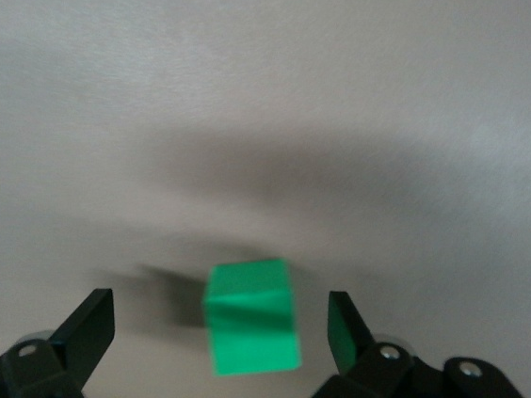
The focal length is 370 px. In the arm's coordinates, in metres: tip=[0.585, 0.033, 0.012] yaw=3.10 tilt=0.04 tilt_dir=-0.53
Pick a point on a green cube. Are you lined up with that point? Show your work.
Green cube: pixel (249, 299)
Going straight down, the gripper lands at: (221, 314)
Error right in the picture ≈ 0.013 m
Error up in the picture ≈ 0.017 m
Picture right, in the arm's axes = (cos(yaw), sin(yaw)) = (cos(3.10), sin(3.10)) = (-0.999, 0.042)
Picture up, in the arm's axes = (-sin(yaw), cos(yaw)) = (-0.042, -0.999)
Move = error right × picture right + error up × picture up = 0.013 × (-0.999, 0.042) + 0.017 × (-0.042, -0.999) = (-0.014, -0.016) m
Target = tip + move = (0.585, 0.033) + (-0.014, -0.016) = (0.571, 0.017) m
Distance to move = √((-0.014)² + (-0.016)²) = 0.021 m
Lined up (within 0.02 m)? 0.021 ≥ 0.02, so no
